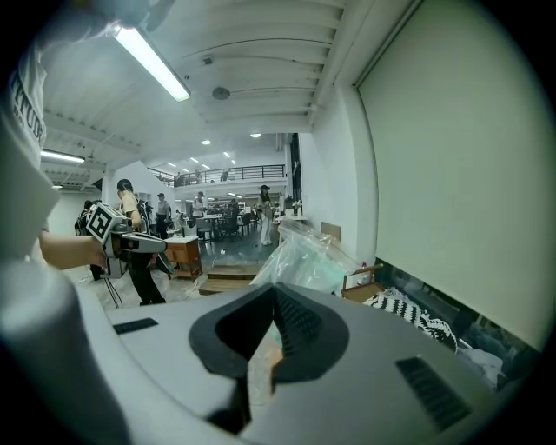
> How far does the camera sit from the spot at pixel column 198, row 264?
About 2.26 meters.
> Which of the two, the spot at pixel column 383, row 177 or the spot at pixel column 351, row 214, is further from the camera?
It would be the spot at pixel column 351, row 214.
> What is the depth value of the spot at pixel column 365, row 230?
Its depth is about 1.11 meters.
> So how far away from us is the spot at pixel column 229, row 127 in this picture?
Approximately 2.04 meters.
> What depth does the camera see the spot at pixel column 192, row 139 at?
2.14 meters.
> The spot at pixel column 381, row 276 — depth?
1.16 meters or so.
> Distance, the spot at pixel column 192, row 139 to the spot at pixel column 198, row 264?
It's about 2.48 meters.
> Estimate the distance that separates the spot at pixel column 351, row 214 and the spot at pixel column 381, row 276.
Roughly 0.79 meters in a straight line.
